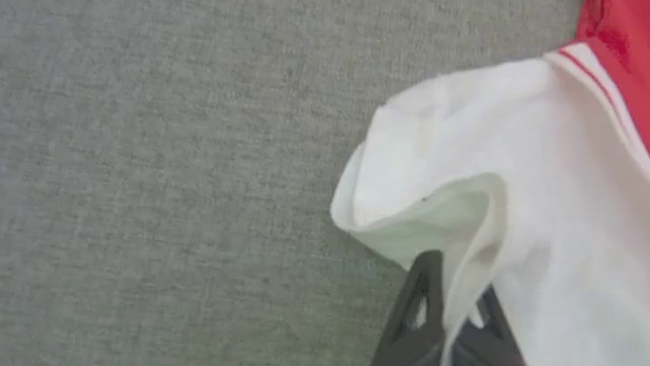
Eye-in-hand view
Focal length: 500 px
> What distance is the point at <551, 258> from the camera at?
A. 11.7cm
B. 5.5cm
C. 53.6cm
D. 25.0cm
A
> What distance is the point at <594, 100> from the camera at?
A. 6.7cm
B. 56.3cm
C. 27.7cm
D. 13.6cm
D
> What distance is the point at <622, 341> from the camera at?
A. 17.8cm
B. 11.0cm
B
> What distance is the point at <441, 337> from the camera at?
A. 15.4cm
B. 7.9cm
B
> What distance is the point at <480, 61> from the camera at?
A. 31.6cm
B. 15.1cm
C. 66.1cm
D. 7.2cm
B
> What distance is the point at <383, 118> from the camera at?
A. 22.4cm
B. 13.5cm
B
